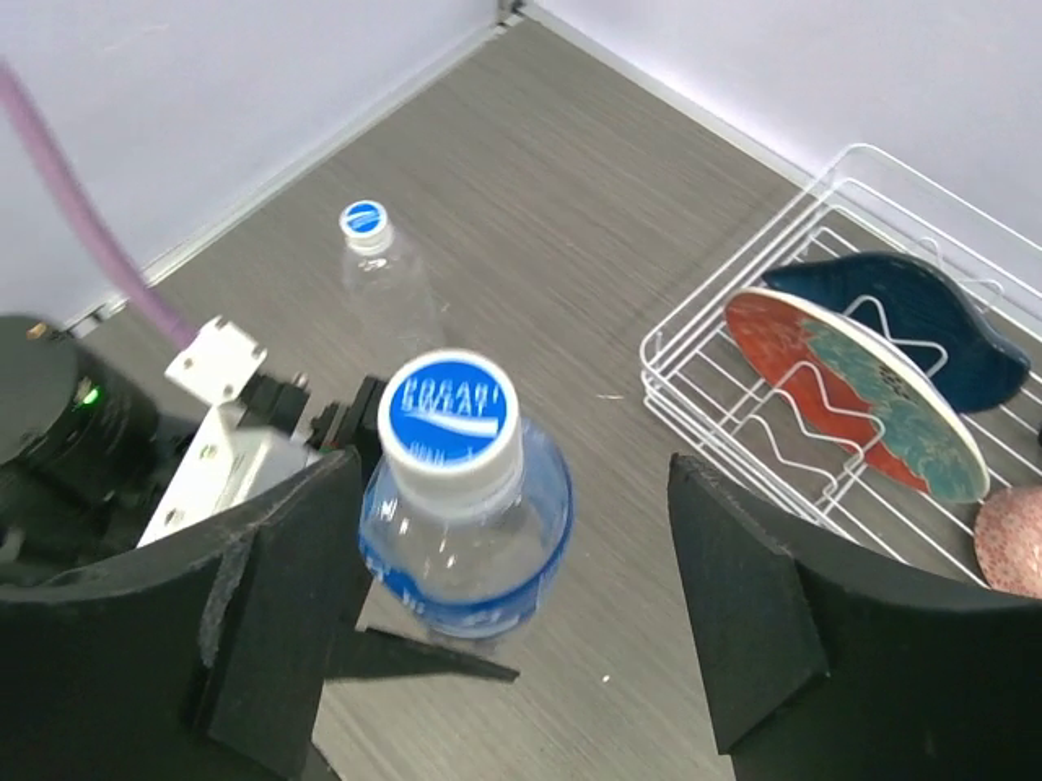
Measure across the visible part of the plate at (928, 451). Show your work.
True span ≈ 20.6 cm
Edge pixels: (741, 290), (979, 497)
Apparent span = √((979 − 741)² + (497 − 290)²) = 315 px
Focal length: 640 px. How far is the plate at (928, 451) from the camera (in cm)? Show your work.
Depth = focal length × true span ÷ apparent span = 640 × 20.6 ÷ 315 = 41.9 cm
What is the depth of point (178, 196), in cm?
69.4
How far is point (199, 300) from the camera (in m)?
0.647
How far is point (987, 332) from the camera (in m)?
0.453
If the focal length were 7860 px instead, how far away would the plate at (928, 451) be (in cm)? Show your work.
Depth = focal length × true span ÷ apparent span = 7860 × 20.6 ÷ 315 = 514.0 cm
